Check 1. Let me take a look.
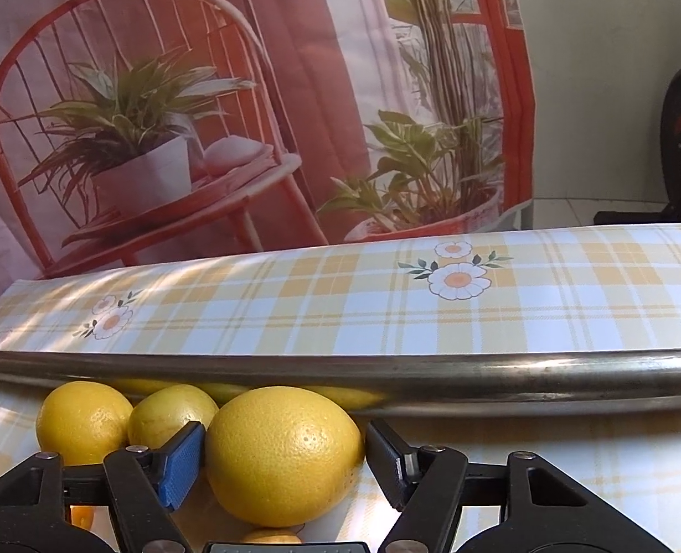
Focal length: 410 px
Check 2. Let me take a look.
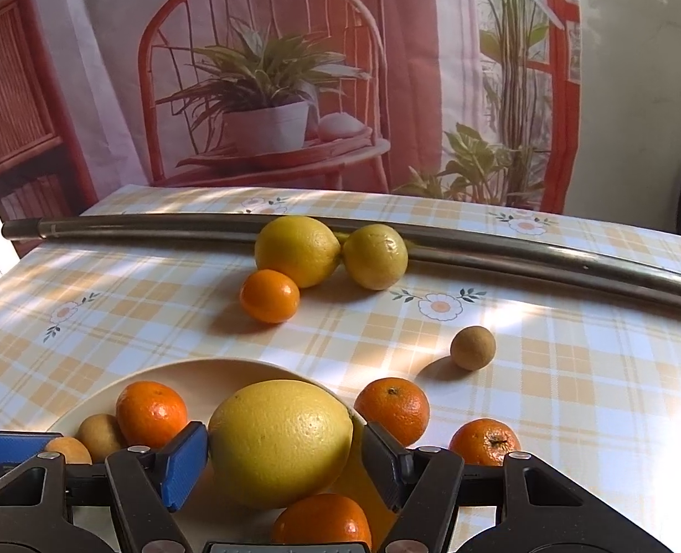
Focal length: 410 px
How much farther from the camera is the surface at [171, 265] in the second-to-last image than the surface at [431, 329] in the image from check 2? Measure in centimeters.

10.5

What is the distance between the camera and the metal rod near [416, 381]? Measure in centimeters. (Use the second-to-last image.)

16.6

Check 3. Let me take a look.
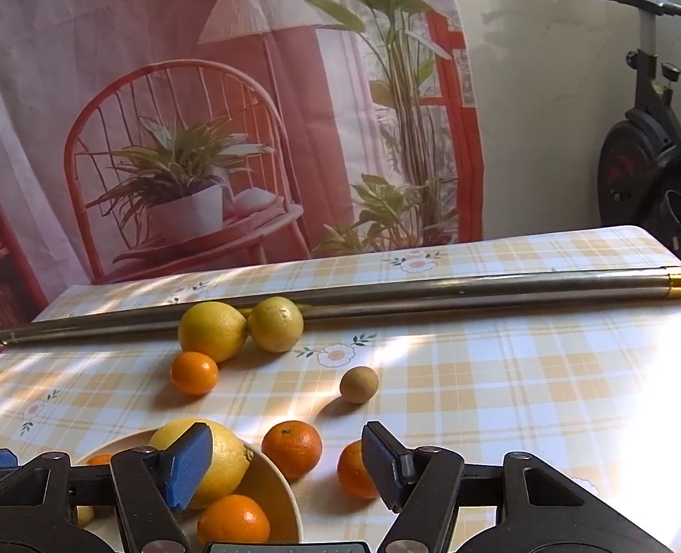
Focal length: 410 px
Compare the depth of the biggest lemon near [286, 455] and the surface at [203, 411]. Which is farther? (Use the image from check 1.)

surface at [203, 411]

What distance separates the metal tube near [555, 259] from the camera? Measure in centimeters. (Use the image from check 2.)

28.5

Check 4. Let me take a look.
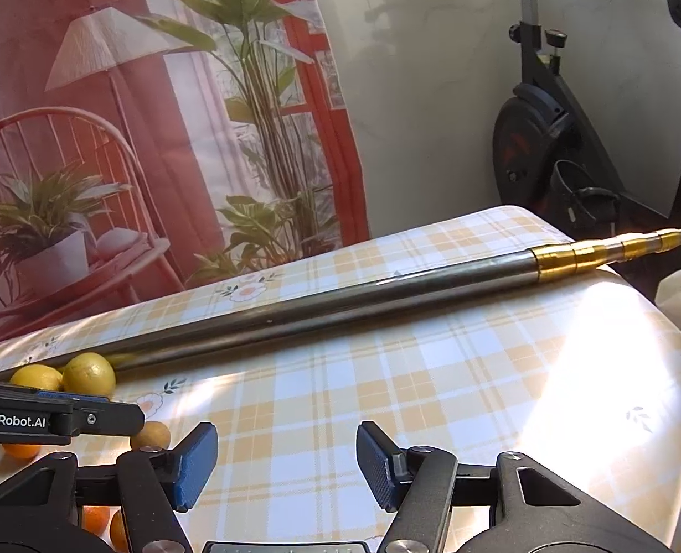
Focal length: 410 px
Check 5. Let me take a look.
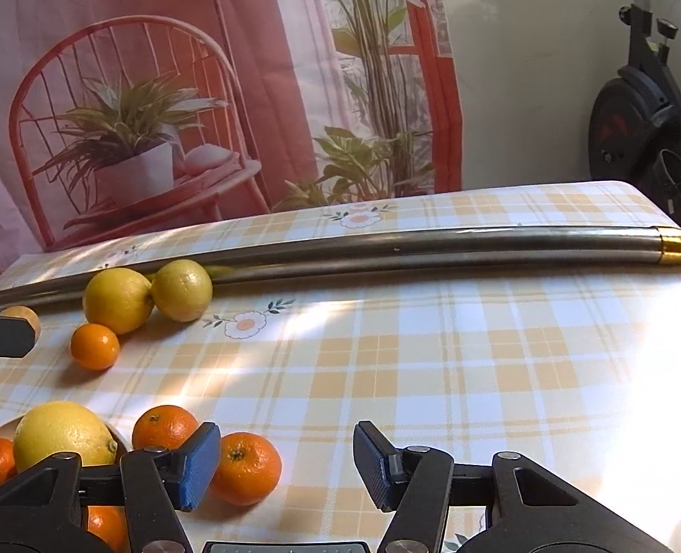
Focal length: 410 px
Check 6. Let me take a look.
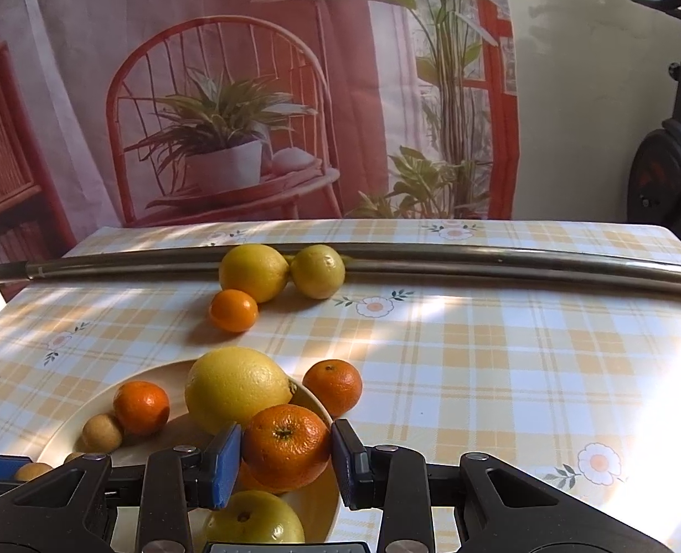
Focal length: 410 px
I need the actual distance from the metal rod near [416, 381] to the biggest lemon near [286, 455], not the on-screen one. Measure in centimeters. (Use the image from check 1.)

7.3

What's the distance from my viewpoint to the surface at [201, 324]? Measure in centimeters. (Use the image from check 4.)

32.1

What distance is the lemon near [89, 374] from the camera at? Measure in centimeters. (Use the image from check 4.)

27.7

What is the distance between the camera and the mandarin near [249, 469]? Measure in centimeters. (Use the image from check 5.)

16.3

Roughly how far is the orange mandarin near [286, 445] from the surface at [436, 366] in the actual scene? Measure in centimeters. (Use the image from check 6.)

18.0

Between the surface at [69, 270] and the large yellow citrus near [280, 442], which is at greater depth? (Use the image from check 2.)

surface at [69, 270]

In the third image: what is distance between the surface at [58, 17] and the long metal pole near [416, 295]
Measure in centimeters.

71.2

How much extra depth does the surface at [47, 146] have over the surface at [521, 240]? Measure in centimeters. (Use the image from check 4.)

15.7

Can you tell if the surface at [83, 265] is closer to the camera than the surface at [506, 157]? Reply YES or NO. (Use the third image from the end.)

YES

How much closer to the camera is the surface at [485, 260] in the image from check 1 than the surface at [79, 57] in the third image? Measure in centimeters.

26.0

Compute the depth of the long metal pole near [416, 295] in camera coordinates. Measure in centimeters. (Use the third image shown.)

35.8

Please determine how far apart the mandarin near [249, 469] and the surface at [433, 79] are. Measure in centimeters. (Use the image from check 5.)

88.3

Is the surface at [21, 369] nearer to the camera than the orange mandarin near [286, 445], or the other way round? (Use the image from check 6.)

orange mandarin near [286, 445]

